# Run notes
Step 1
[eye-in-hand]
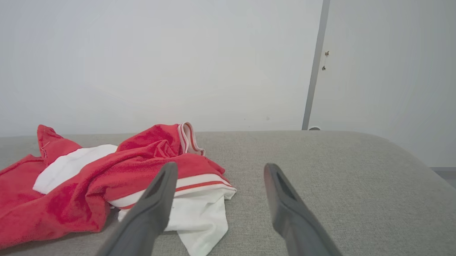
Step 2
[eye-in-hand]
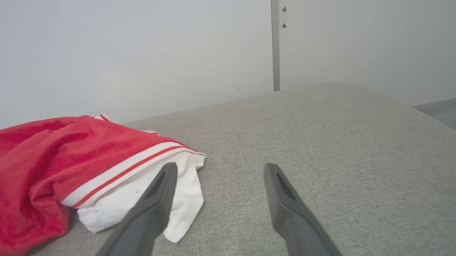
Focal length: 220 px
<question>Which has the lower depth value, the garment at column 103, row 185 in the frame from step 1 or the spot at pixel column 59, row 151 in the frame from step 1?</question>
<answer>the garment at column 103, row 185 in the frame from step 1</answer>
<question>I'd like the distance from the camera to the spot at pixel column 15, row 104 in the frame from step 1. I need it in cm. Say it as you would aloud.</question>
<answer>fifty-four centimetres</answer>
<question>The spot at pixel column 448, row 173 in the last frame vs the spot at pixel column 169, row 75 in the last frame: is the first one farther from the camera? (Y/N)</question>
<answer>N</answer>
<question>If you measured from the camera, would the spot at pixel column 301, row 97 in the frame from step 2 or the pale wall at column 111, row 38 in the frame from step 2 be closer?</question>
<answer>the spot at pixel column 301, row 97 in the frame from step 2</answer>
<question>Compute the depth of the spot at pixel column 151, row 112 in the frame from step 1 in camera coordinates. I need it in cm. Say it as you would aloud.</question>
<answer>fifty-nine centimetres</answer>
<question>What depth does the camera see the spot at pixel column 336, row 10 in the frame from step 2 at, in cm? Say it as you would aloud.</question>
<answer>fifty-nine centimetres</answer>
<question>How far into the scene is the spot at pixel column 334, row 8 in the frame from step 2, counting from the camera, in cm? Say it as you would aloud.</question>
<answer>fifty-eight centimetres</answer>
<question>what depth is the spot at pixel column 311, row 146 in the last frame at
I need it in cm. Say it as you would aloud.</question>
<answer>twenty-seven centimetres</answer>
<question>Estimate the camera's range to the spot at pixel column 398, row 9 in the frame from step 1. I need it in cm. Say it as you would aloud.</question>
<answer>fifty-five centimetres</answer>
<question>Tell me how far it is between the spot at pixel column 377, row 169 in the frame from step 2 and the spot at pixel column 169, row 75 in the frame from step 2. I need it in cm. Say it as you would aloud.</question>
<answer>forty-six centimetres</answer>
